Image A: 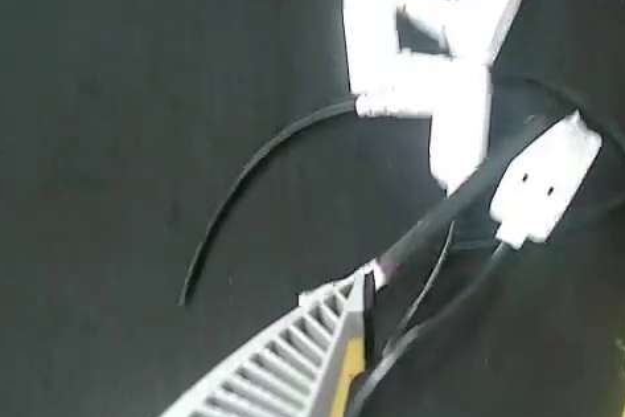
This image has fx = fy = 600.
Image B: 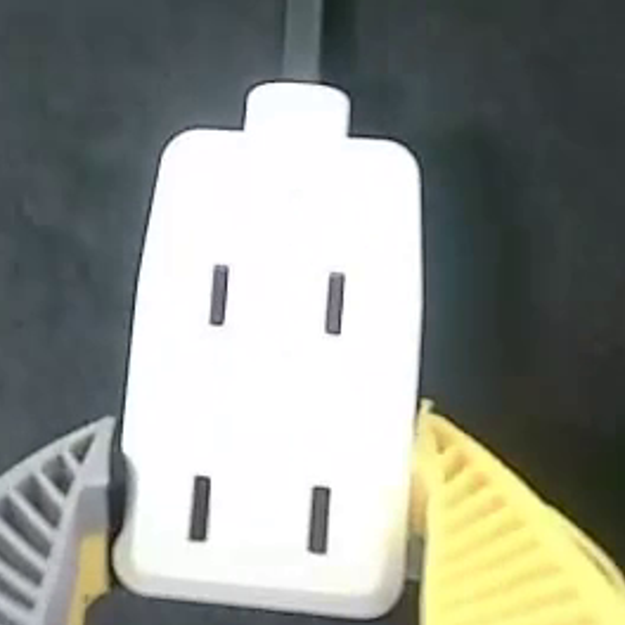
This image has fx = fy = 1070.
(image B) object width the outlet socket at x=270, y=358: 0.03 m
